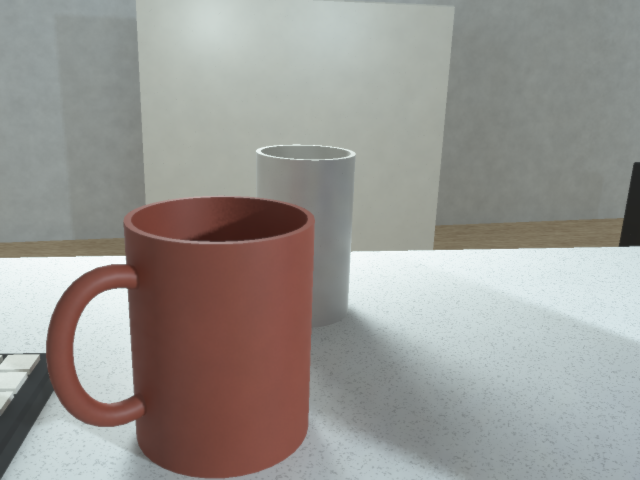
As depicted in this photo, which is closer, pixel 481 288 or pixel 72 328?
pixel 72 328

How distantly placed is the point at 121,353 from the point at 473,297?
10.24 inches

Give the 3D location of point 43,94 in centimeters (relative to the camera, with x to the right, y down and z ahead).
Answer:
(-113.5, -59.7, 254.5)

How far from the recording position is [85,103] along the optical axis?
2595mm

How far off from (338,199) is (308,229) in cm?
13.7

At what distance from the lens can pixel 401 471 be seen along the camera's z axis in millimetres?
274

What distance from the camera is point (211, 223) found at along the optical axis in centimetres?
31.4

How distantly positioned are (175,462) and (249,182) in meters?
1.490

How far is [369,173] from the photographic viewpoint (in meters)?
1.775

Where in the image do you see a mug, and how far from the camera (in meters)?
[205, 333], 0.246 meters

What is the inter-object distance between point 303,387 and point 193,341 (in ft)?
0.202

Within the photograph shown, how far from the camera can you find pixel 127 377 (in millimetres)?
344

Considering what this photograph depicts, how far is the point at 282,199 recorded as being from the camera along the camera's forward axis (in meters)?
0.391

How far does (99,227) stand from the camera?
275.6cm

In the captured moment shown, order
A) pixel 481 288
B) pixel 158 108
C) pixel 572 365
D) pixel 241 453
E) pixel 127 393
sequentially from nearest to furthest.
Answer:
pixel 241 453
pixel 127 393
pixel 572 365
pixel 481 288
pixel 158 108

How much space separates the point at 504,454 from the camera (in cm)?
28.8

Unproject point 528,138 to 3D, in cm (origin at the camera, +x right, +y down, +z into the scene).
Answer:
(106.6, -51.9, 317.2)

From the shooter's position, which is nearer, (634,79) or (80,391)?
(80,391)
